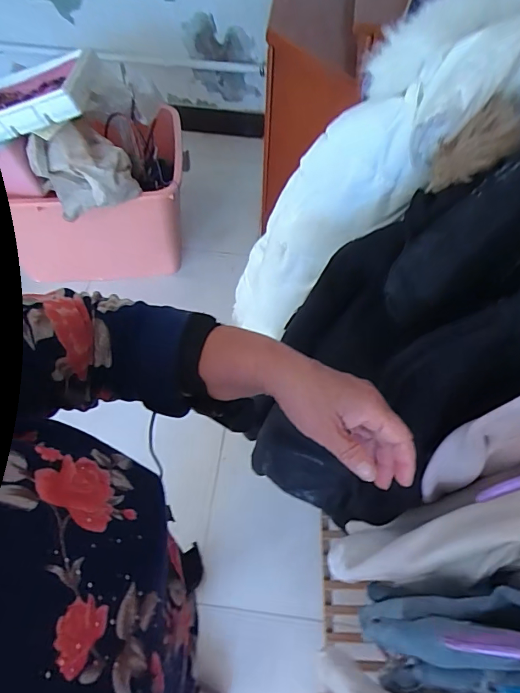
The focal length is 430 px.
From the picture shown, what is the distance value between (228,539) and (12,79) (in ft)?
4.516

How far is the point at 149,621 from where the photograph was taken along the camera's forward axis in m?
0.272

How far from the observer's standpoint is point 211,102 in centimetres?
174.8

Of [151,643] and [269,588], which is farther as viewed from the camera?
[269,588]

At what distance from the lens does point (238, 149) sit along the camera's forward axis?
6.174 ft

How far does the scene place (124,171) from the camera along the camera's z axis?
3.719 ft

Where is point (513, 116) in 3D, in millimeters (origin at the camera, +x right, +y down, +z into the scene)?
(211, -192, 359)

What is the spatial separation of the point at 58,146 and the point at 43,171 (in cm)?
8.9

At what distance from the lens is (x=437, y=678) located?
1.288ft

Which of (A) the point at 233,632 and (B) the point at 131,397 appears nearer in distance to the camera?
(B) the point at 131,397

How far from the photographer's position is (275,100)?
1274 mm

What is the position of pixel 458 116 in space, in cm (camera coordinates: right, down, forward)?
(15.7, -18.2, 34.0)

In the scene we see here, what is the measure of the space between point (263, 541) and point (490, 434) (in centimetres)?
92.7

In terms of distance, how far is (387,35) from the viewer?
420 millimetres

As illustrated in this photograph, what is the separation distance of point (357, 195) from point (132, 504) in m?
0.380

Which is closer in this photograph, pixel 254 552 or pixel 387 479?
pixel 387 479

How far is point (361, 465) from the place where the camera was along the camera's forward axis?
1.036 feet

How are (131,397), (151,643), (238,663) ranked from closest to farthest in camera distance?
(151,643), (131,397), (238,663)

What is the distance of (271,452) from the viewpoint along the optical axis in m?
0.771

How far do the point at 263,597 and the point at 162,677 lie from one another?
0.925 m

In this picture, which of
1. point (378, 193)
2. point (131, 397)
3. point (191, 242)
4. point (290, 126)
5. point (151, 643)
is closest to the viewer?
point (151, 643)

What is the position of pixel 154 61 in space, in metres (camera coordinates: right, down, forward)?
(-0.384, -1.035, 1.565)

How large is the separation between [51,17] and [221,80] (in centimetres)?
60.4
